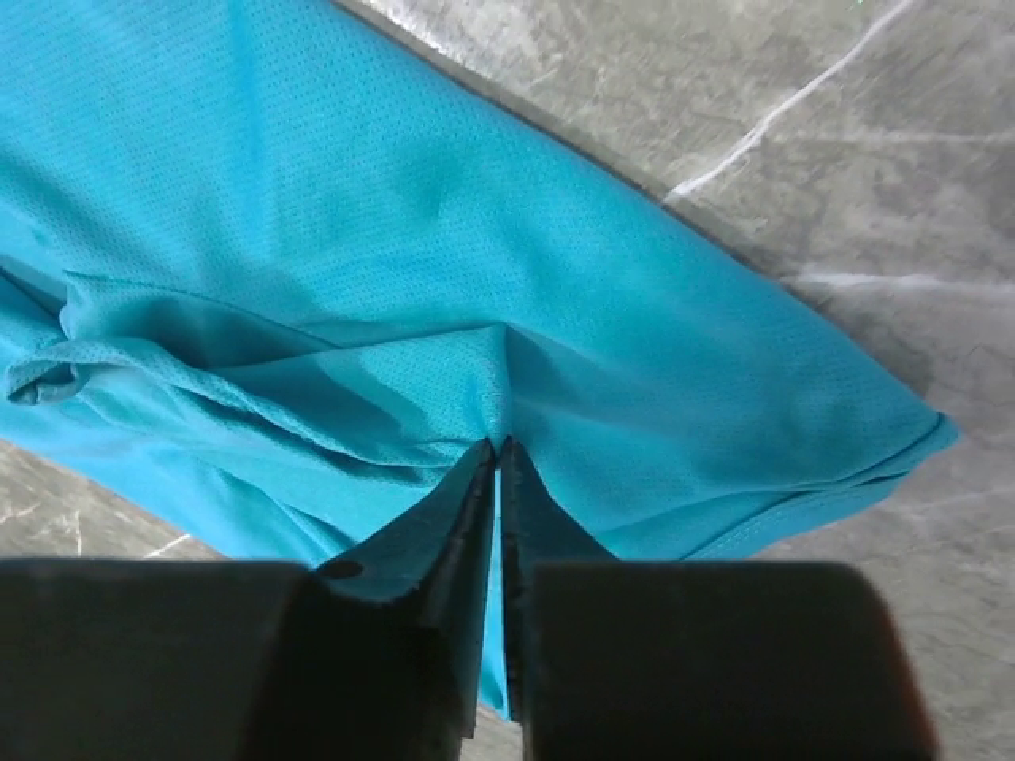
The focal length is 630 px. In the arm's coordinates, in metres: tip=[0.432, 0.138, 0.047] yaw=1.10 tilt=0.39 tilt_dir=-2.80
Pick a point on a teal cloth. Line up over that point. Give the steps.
Teal cloth: pixel (397, 224)
Spot straight below the gripper: (527, 394)
Error right in the picture ≈ -0.033 m
Error up in the picture ≈ 0.045 m
Picture right, in the arm's axes = (cos(yaw), sin(yaw)) = (cos(1.10), sin(1.10)) = (0.454, 0.891)
Picture up, in the arm's axes = (-sin(yaw), cos(yaw)) = (-0.891, 0.454)
Move = error right · picture right + error up · picture up = -0.033 · (0.454, 0.891) + 0.045 · (-0.891, 0.454) = (-0.055, -0.009) m
Goal = tip + move = (0.432, 0.138) + (-0.055, -0.009) = (0.377, 0.129) m
Length of the move = √((-0.055)² + (-0.009)²) = 0.056 m
Lined up to begin with (within 0.02 m)? 0.056 ≥ 0.02, so no
